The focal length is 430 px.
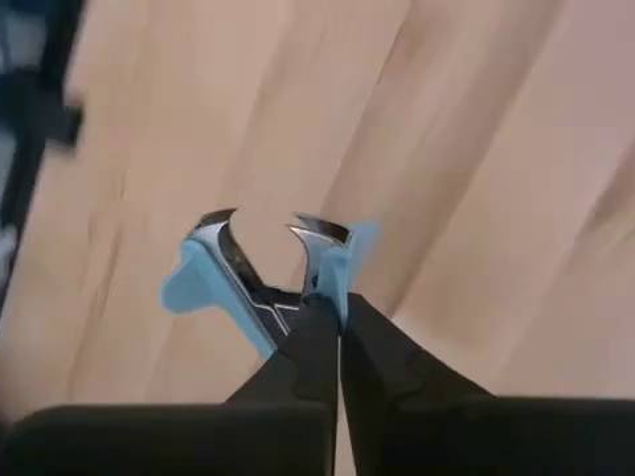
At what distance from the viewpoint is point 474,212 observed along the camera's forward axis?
0.166m

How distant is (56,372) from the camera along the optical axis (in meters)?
0.224

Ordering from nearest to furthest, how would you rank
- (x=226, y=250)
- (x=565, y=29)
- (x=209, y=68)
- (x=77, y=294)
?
(x=226, y=250) < (x=565, y=29) < (x=209, y=68) < (x=77, y=294)

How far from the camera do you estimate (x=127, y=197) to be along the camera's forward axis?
204 mm

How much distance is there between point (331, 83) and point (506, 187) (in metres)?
0.079

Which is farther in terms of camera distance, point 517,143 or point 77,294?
point 77,294

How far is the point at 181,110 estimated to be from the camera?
0.193 metres

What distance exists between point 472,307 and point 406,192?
0.052 metres

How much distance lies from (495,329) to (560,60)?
10.0 cm

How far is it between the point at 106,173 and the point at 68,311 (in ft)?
0.251

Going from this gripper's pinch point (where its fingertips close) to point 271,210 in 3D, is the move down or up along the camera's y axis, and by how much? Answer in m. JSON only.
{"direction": "up", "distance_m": 0.031}

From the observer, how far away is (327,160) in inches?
7.02

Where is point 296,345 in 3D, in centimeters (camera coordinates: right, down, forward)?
(-0.4, 1.9, 7.6)

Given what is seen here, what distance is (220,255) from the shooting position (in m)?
0.115

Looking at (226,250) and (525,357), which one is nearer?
(226,250)

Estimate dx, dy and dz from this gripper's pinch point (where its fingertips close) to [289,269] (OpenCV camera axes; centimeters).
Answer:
(-1.7, -0.6, 7.7)

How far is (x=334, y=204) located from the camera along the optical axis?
0.587 ft

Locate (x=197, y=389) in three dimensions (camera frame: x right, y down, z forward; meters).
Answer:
(-0.058, 0.073, 0.203)

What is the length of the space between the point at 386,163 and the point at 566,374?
0.104 m

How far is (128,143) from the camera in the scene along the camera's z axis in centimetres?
20.1

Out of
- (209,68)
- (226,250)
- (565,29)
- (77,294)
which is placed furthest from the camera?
(77,294)

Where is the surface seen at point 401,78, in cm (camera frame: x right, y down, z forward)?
(3.2, -6.2, 16.9)

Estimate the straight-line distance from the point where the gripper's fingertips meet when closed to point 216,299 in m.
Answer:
0.037

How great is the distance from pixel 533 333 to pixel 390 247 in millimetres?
62

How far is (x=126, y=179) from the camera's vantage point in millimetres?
203

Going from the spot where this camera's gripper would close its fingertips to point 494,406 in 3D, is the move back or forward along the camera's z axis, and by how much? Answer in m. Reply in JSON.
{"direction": "back", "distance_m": 0.069}
